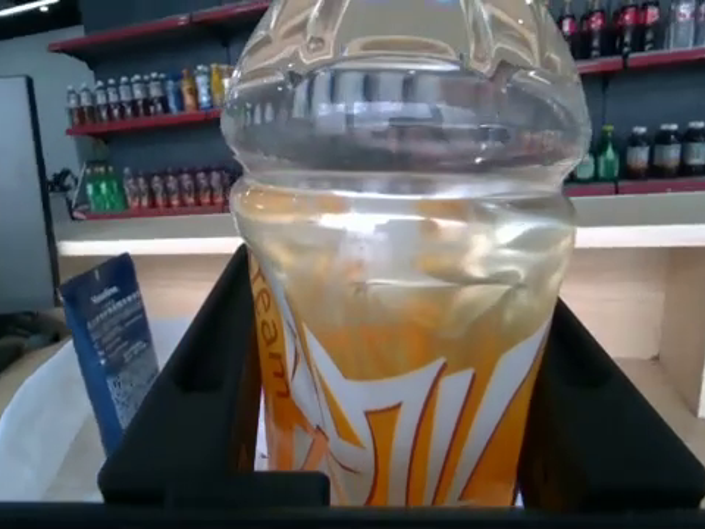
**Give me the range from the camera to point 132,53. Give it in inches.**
80.3 in.

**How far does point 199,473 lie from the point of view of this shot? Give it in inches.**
2.5 in.

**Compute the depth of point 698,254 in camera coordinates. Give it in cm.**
41.8 cm.

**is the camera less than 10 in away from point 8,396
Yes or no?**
No.

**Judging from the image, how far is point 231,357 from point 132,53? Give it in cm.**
235.1 cm.

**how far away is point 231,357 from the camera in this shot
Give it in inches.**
3.4 in.

